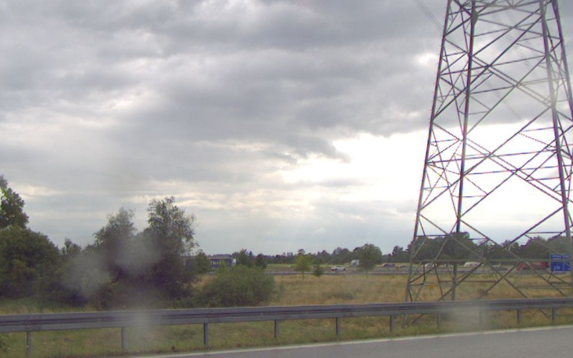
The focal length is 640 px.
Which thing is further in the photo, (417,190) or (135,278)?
(135,278)

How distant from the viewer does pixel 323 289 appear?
73443 mm

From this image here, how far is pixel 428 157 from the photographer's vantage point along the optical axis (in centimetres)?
4650

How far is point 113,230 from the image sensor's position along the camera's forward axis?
193ft

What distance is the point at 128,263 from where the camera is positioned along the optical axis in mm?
56865

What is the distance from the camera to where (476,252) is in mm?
43515

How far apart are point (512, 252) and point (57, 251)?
5111 cm

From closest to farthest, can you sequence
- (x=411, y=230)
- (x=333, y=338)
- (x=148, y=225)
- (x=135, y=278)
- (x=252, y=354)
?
(x=252, y=354)
(x=333, y=338)
(x=411, y=230)
(x=135, y=278)
(x=148, y=225)

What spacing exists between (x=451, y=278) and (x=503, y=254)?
10.7 ft

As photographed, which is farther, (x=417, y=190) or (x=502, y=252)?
(x=417, y=190)

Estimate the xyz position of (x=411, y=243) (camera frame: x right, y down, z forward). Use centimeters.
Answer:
(819, 430, 4582)

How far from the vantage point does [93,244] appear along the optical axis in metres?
59.6

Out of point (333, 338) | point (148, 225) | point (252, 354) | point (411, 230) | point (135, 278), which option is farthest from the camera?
point (148, 225)

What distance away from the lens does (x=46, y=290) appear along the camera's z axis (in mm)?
56923

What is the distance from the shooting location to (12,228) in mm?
65714

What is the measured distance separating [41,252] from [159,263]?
18078mm

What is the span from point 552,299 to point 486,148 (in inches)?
913

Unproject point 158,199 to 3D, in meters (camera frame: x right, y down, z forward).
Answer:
(-12.12, 1.79, 60.04)

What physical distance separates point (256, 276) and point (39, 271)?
21.7m

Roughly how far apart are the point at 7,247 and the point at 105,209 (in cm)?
1429

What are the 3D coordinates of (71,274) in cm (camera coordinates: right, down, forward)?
(-2053, 866, 5874)

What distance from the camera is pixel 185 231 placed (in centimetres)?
5815
